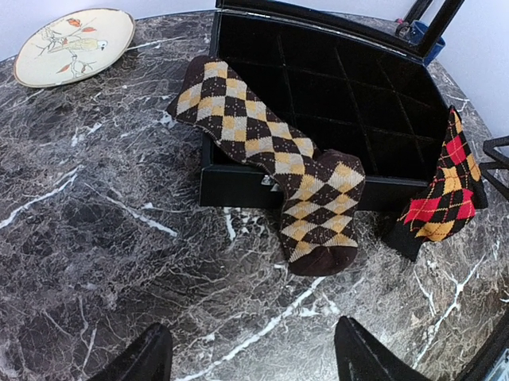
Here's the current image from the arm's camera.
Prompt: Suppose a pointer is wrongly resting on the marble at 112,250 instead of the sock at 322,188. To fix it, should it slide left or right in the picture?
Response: right

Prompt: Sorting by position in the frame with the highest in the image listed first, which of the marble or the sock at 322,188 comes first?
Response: the sock

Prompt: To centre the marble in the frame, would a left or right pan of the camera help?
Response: left

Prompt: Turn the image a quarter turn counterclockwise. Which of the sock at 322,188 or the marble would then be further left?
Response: the sock

